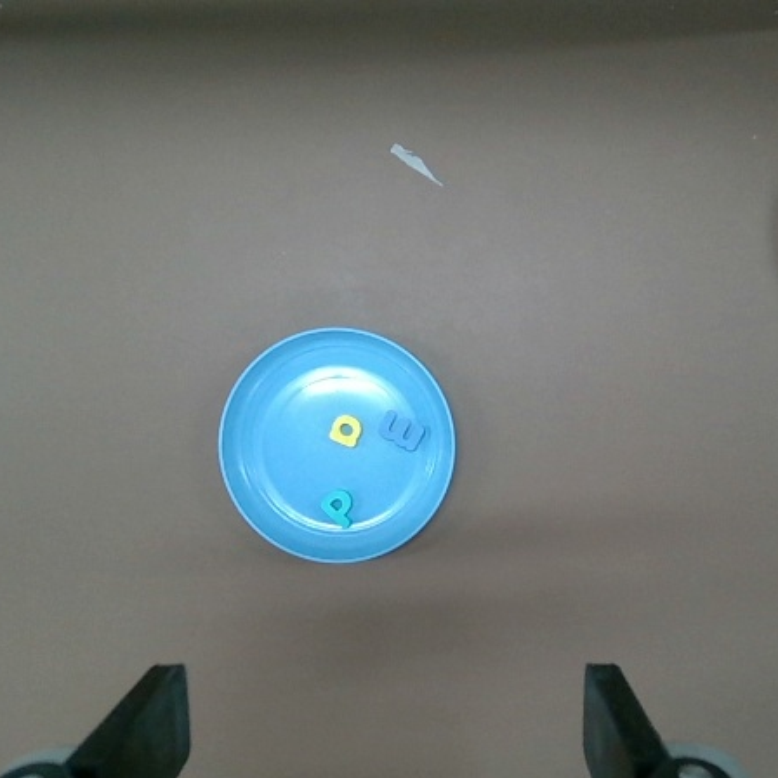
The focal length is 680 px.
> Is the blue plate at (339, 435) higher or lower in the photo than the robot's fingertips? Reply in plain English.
The blue plate at (339, 435) is higher in the photo.
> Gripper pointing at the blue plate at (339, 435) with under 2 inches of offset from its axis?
nope
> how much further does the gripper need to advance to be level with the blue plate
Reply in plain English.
The blue plate is 16.4 inches ahead.
